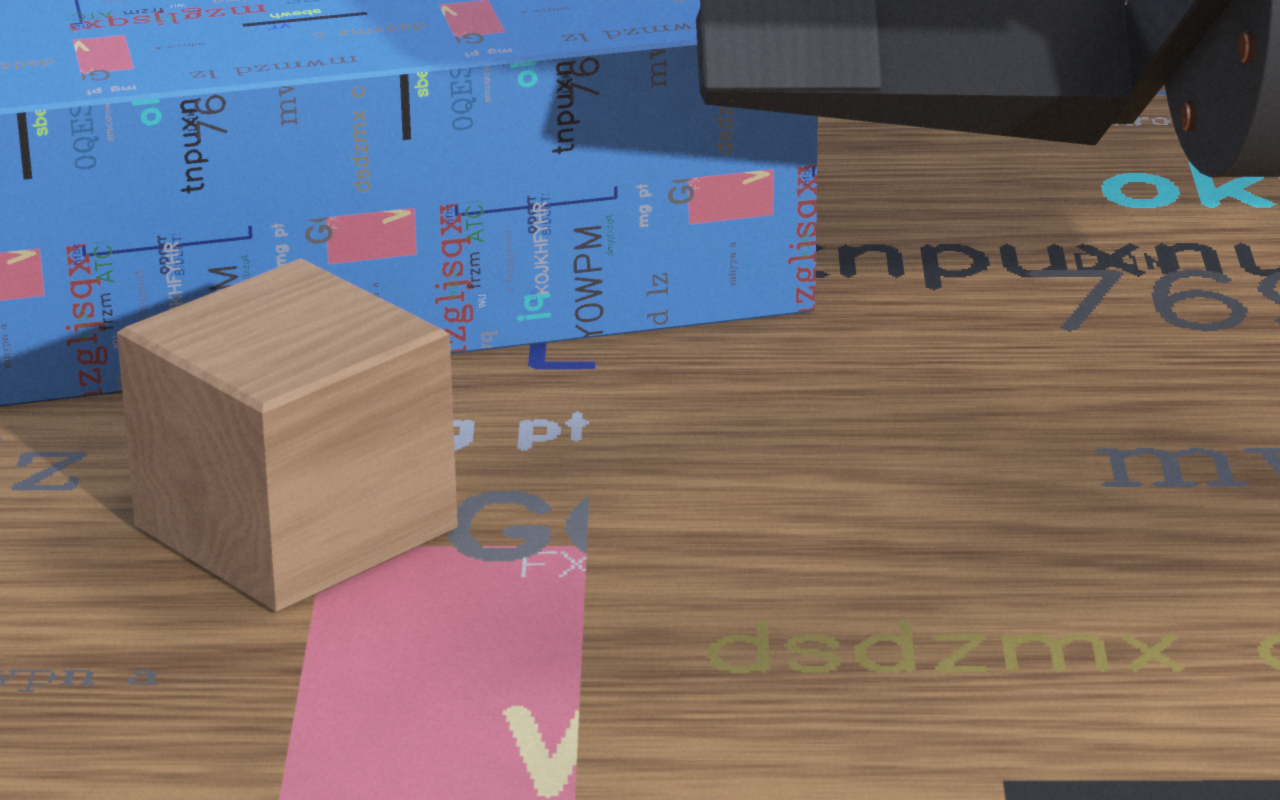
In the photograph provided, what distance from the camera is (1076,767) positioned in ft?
1.759

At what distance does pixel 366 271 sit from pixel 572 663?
0.114 metres

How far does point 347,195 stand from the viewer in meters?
0.639

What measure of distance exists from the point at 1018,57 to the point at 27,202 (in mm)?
180

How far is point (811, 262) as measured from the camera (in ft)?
2.193

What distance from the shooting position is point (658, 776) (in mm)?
535

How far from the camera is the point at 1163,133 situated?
2.454 feet

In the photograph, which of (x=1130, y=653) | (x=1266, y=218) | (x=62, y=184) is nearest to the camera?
(x=1130, y=653)

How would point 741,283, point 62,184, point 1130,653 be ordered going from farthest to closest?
point 741,283
point 62,184
point 1130,653

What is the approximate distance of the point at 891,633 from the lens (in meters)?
0.571

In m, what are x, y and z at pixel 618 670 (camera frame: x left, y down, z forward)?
(0.004, 0.044, 0.562)

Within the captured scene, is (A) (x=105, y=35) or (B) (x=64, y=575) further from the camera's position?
(A) (x=105, y=35)

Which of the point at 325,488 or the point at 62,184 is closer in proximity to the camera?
the point at 325,488

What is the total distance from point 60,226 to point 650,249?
0.112 metres

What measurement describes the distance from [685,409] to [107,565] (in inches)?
4.48

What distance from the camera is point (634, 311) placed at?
2.180 ft

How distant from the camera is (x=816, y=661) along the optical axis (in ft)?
1.850

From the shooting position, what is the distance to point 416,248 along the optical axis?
2.124ft

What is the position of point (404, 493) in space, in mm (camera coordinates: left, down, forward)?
(40, 16, 589)

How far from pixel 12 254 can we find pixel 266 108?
0.176 feet

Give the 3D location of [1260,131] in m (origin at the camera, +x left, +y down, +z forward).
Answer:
(-0.099, -0.043, 0.553)

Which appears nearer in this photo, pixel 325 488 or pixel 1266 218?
pixel 325 488

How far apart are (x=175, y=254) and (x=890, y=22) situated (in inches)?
5.53
